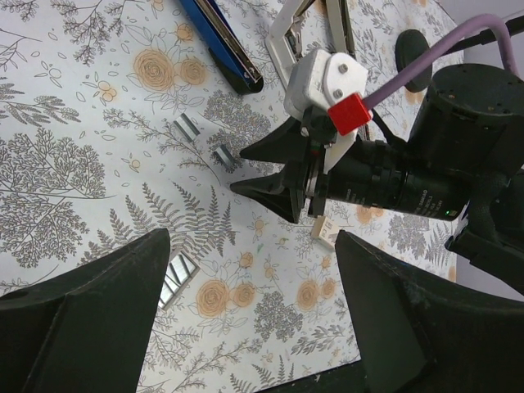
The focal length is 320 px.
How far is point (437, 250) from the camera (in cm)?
67.1
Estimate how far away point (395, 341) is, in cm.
8.9
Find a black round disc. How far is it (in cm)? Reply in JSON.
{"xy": [412, 44], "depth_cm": 58.4}
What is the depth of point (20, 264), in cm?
24.1
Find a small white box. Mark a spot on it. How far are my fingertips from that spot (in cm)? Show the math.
Where the fingertips would meet: at (252, 238), depth ~ 14.9 cm
Small white box: at (324, 231), depth ~ 43.0 cm
Forward = object depth - fingertip depth = 43.0 - 14.9 = 28.1 cm
Right of the fingertips ~ 9.4 cm
Down from the fingertips ~ 2.5 cm
Distance = sqrt(forward**2 + right**2 + down**2) = sqrt(28.1**2 + 9.4**2 + 2.5**2) = 29.7 cm
